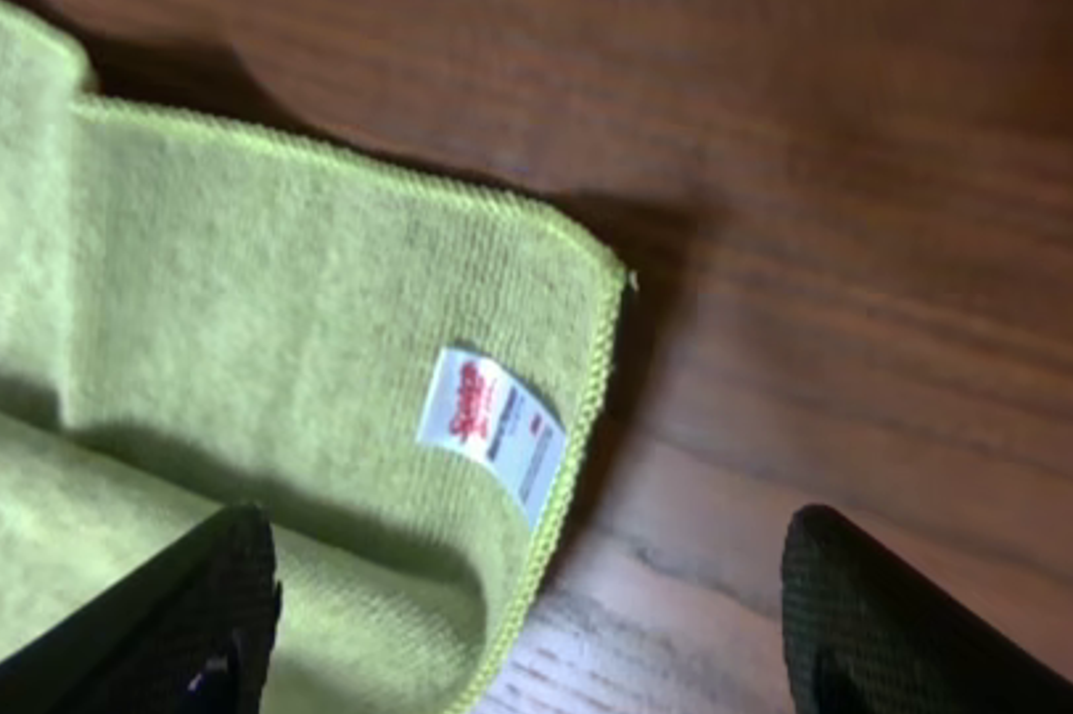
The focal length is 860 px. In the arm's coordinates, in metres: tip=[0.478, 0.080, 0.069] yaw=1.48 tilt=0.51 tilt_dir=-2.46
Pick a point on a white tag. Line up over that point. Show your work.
White tag: pixel (490, 421)
Going straight down, the gripper lands at: (671, 405)
Error right in the picture ≈ -0.038 m
Error up in the picture ≈ -0.005 m
Picture right, in the arm's axes = (cos(yaw), sin(yaw)) = (cos(1.48), sin(1.48)) = (0.091, 0.996)
Picture up, in the arm's axes = (-sin(yaw), cos(yaw)) = (-0.996, 0.091)
Move = error right × picture right + error up × picture up = -0.038 × (0.091, 0.996) + (-0.005) × (-0.996, 0.091) = (0.002, -0.038) m
New position = tip + move = (0.478, 0.080) + (0.002, -0.038) = (0.480, 0.042) m
Length of the move = √(0.002² + (-0.038)²) = 0.038 m
Already lined up (within 0.02 m)? 0.038 ≥ 0.02, so no
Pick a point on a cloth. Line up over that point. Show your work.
Cloth: pixel (91, 310)
Going straight down, the gripper lands at: (671, 405)
Error right in the picture ≈ -0.153 m
Error up in the picture ≈ 0.011 m
Picture right, in the arm's axes = (cos(yaw), sin(yaw)) = (cos(1.48), sin(1.48)) = (0.091, 0.996)
Picture up, in the arm's axes = (-sin(yaw), cos(yaw)) = (-0.996, 0.091)
Move = error right × picture right + error up × picture up = -0.153 × (0.091, 0.996) + 0.011 × (-0.996, 0.091) = (-0.025, -0.151) m
New position = tip + move = (0.478, 0.080) + (-0.025, -0.151) = (0.453, -0.071) m
Length of the move = √((-0.025)² + (-0.151)²) = 0.153 m
Already lined up (within 0.02 m)? 0.153 ≥ 0.02, so no
